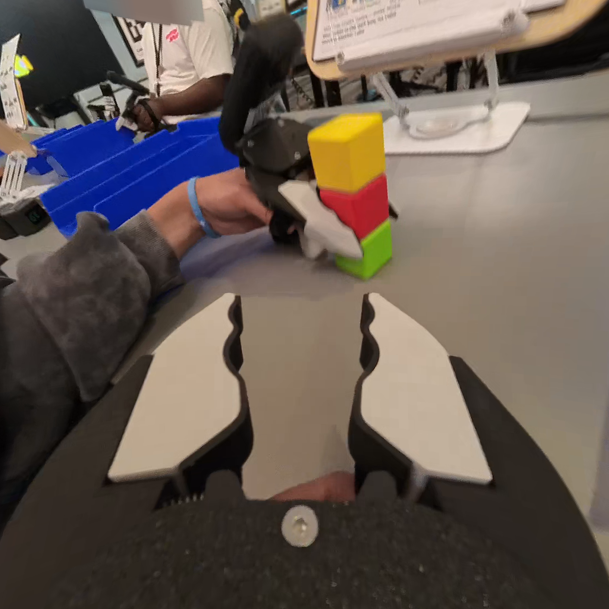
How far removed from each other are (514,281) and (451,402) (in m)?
0.219

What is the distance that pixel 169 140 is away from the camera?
1.940 feet

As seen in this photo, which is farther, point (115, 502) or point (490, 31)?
point (490, 31)

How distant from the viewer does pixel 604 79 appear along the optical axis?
0.472 meters

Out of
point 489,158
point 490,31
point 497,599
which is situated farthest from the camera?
point 489,158

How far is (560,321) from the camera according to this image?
0.210 meters

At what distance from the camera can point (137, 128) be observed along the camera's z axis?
3.609 feet

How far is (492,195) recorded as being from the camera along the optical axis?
33.6cm

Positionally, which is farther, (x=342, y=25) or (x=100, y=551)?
(x=342, y=25)

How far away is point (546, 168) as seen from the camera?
347 mm

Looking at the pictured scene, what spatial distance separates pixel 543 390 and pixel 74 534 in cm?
22.6

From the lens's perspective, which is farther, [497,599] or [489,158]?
[489,158]

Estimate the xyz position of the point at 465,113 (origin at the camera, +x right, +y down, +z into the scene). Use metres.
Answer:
(0.259, -0.306, 0.502)

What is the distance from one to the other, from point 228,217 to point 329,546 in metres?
0.325

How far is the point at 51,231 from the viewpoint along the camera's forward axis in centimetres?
69.8

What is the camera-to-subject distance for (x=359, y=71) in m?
0.420

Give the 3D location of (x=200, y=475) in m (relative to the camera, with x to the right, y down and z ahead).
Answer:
(-0.023, 0.037, 0.063)

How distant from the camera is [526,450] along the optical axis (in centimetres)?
6.4

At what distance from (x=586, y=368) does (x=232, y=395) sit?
219mm

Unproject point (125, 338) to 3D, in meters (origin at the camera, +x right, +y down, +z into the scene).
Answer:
(-0.175, 0.034, 0.289)

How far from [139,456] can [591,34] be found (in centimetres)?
203.3

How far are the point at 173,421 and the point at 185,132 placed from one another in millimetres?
667

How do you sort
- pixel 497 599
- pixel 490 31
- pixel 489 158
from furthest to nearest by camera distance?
pixel 489 158
pixel 490 31
pixel 497 599
